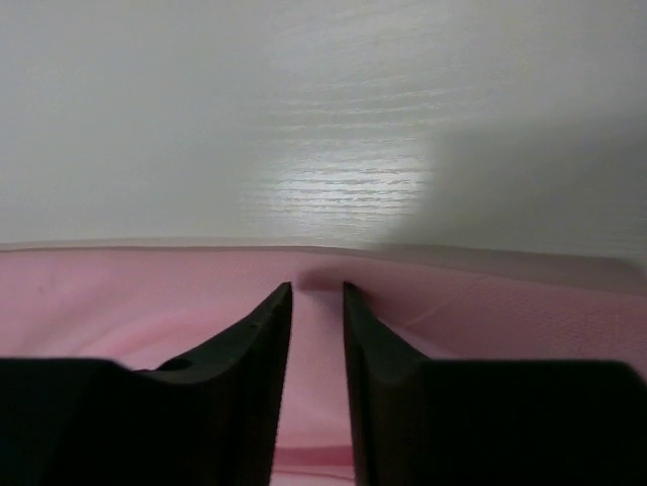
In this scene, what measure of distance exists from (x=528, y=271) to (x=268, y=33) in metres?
0.12

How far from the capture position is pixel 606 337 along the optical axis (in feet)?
0.38

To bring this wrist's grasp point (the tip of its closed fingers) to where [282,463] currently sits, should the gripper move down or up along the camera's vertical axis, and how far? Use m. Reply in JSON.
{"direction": "down", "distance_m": 0.090}

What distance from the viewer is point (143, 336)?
0.21m

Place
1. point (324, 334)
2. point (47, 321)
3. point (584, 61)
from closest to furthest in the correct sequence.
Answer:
point (584, 61) → point (324, 334) → point (47, 321)

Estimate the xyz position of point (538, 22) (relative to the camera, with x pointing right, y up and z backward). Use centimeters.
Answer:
(5.5, 5.8, -10.4)

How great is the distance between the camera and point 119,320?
221 millimetres

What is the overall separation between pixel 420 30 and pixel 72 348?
0.27 meters

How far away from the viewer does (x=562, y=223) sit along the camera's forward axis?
0.11m

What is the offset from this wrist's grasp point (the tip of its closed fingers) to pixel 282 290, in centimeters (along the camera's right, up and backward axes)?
(-1.1, 0.2, 1.2)

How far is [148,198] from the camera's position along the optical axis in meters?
0.18

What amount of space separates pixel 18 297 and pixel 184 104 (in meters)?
0.20

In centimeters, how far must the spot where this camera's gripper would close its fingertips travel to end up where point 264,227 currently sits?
3.4

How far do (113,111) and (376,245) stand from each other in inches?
5.39

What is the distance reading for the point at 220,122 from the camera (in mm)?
156

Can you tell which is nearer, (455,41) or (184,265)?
(455,41)

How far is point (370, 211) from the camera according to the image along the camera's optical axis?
13.9cm

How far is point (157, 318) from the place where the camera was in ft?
0.68

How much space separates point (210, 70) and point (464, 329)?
134 mm

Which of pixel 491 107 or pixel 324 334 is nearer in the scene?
pixel 491 107

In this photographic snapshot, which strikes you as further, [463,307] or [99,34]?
[99,34]

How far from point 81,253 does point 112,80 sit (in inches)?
3.93

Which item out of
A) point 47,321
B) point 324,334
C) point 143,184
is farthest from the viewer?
point 47,321

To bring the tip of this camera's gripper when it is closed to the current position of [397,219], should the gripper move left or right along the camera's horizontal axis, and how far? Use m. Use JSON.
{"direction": "right", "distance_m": 0.028}

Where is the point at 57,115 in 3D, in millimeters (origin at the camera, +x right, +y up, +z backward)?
(-140, 63, -199)

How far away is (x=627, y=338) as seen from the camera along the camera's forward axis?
114 mm

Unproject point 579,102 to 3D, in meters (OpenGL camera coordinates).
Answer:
(0.066, 0.037, -0.105)
